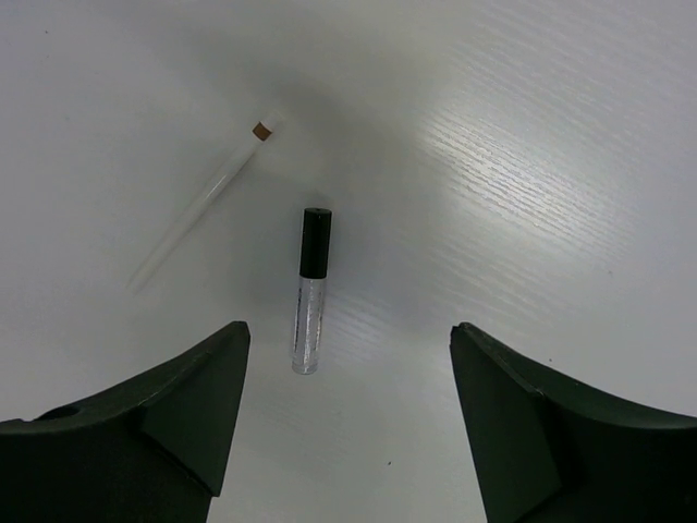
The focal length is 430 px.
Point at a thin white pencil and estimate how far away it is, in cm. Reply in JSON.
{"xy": [263, 131], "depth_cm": 20.7}
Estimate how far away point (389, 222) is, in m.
0.216
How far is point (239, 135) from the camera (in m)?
0.209
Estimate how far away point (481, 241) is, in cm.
21.5
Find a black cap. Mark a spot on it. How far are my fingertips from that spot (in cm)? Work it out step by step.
Where the fingertips would meet: at (348, 329), depth: about 14.9 cm
Black cap: at (318, 218), depth: about 20.8 cm
Ahead = object depth - fingertip depth = 20.8 - 14.9 = 5.9 cm
Right of the fingertips: about -1.6 cm
Down from the fingertips: about -4.5 cm
Total distance = sqrt(ahead^2 + right^2 + down^2) = sqrt(5.9^2 + (-1.6)^2 + (-4.5)^2) = 7.6 cm
